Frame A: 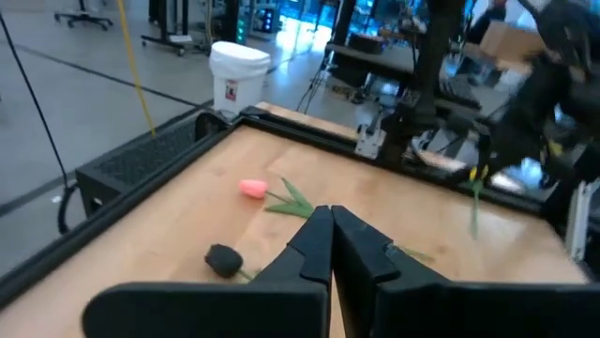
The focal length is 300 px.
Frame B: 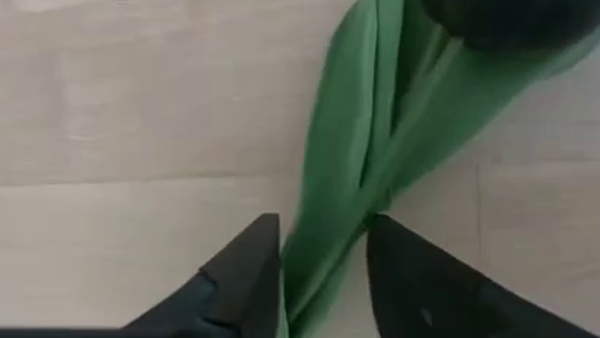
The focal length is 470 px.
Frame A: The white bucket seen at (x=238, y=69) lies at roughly 2.329 meters from the camera.
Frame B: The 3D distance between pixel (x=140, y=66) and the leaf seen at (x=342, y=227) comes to 0.065 meters.
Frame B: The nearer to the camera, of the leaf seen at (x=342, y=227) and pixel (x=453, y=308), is pixel (x=453, y=308).
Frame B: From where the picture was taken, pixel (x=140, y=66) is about 0.120 meters away.
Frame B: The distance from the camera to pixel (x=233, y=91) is 0.117 meters.
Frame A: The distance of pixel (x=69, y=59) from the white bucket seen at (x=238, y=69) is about 2.245 meters.
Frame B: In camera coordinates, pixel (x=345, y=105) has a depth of 0.106 meters.
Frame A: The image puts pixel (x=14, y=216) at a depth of 1.460 meters.
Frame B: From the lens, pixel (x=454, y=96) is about 0.101 meters away.
